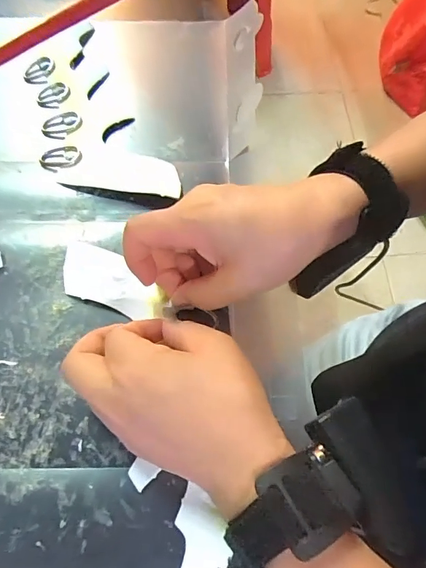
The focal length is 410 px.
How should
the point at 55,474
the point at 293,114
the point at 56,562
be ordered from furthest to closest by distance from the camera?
1. the point at 293,114
2. the point at 55,474
3. the point at 56,562

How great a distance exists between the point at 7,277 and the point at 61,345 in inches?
2.53

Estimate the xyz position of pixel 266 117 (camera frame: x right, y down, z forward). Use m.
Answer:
(0.172, -0.540, 1.337)

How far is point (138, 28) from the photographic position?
15.18 inches

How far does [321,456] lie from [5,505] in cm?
17.4

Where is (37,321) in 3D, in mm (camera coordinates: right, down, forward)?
(-115, 25, 272)

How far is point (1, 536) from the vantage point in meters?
0.220

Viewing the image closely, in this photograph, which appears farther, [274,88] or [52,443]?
[274,88]

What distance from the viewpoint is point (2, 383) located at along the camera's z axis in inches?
10.08

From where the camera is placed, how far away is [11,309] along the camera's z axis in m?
0.275

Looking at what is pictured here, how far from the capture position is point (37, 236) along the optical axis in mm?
295

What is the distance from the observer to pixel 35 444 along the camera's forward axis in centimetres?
24.3

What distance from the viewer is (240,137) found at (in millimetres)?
322

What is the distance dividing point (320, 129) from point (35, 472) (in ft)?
4.462

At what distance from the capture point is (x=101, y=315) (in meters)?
0.274

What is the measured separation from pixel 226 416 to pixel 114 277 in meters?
0.133

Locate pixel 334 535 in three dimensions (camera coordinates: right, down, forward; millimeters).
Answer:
(48, 100, 164)

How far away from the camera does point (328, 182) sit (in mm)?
236

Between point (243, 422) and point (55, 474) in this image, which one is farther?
point (55, 474)

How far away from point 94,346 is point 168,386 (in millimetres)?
66

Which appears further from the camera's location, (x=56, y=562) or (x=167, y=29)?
(x=167, y=29)

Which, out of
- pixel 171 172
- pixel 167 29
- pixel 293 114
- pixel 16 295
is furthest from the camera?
pixel 293 114

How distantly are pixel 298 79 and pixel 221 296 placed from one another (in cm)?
168.5
